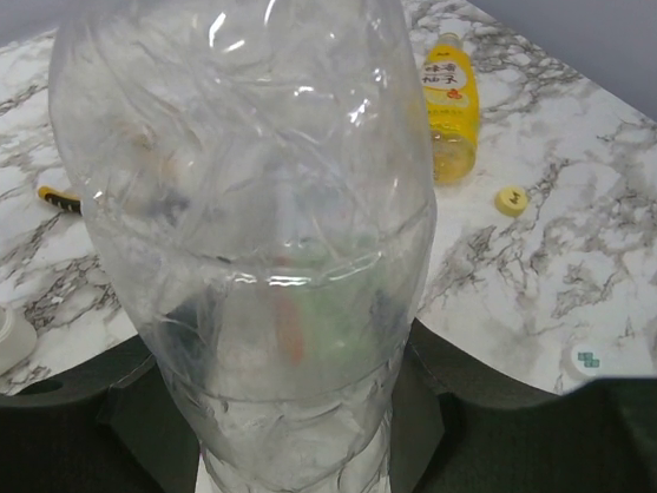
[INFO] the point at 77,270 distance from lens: 0.377 m
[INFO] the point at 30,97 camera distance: 0.467 m
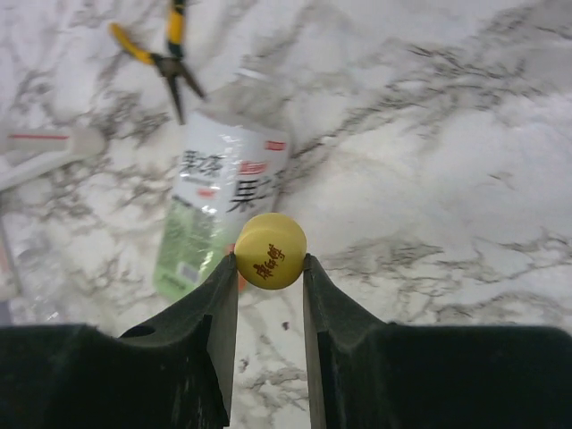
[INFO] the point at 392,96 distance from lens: 0.270 m
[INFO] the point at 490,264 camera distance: 0.254 m
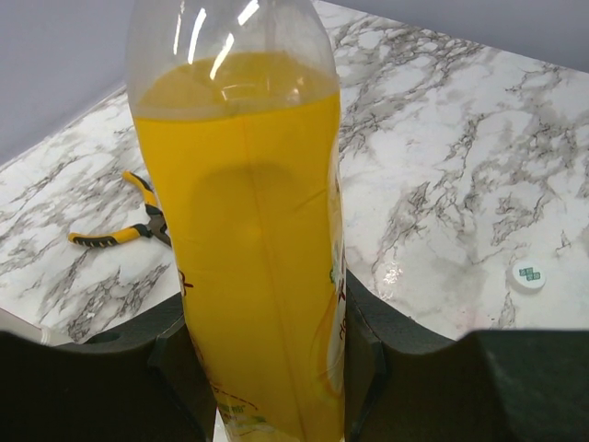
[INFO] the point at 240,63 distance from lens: 0.073 m
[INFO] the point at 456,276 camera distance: 0.352 m
